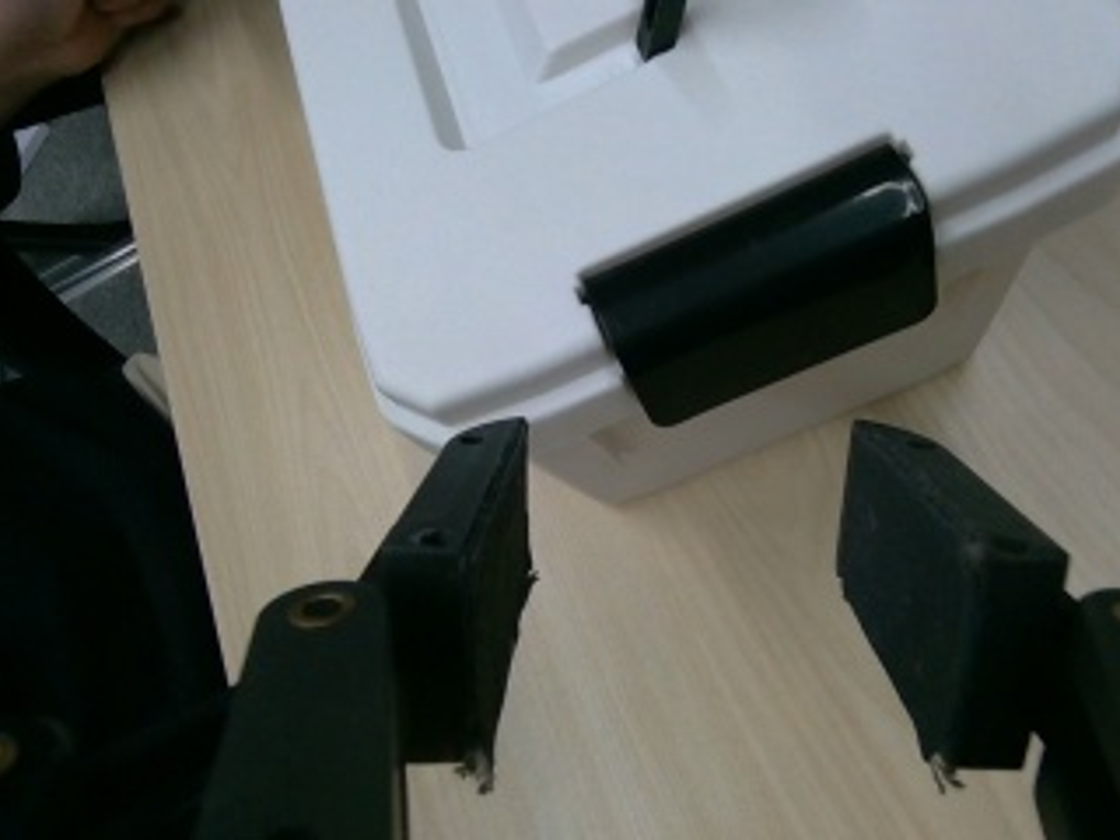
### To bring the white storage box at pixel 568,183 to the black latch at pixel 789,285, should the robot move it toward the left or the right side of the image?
right

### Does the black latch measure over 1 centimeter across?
yes

